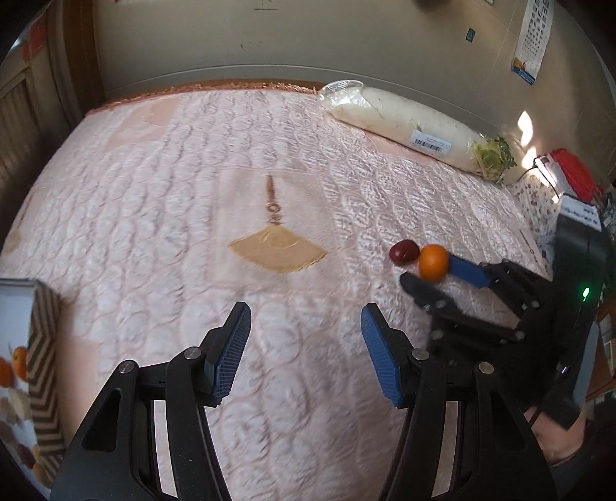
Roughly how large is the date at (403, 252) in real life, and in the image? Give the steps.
Physical span ≈ 2.0 cm
Endpoints: (398, 241), (409, 263)
Span in pixels = √((409 - 398)² + (263 - 241)²) = 25 px
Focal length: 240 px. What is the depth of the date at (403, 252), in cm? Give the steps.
Depth = focal length · physical span / span in pixels = 240 · 2.0 / 25 = 19.2 cm
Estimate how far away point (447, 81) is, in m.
0.491
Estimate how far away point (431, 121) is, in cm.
24.9
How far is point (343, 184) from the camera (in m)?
0.237
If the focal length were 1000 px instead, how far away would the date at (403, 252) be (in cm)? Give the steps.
Depth = focal length · physical span / span in pixels = 1000 · 2.0 / 25 = 80.0 cm
